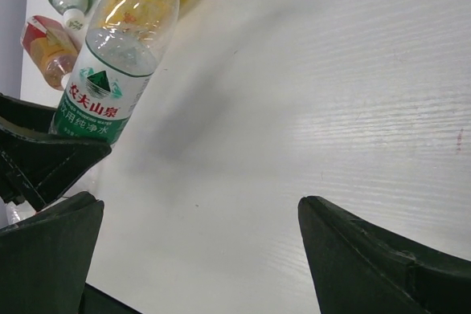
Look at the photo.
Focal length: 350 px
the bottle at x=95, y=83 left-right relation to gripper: Left.
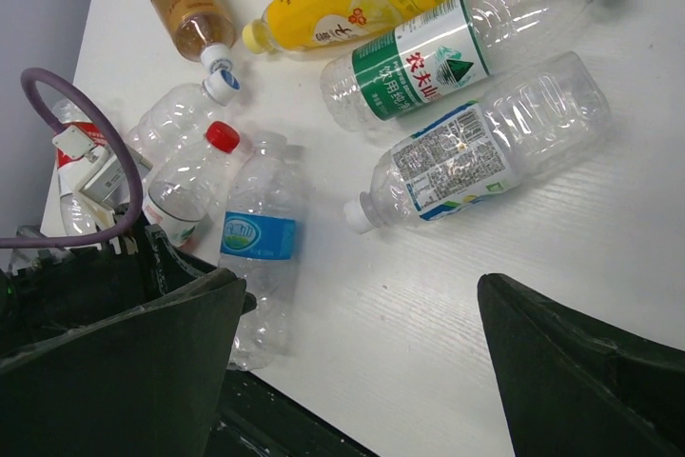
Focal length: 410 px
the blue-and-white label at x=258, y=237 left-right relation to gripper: Left.
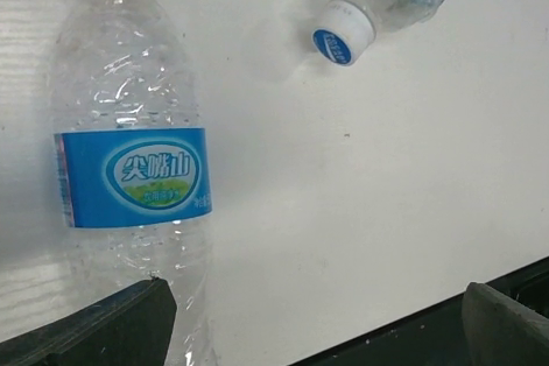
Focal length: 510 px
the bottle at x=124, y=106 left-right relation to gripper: Left.
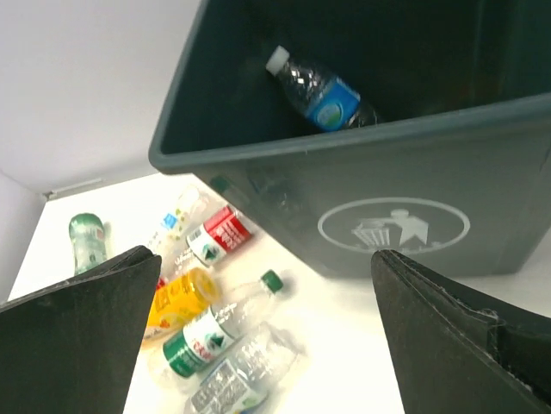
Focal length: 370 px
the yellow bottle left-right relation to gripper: Left.
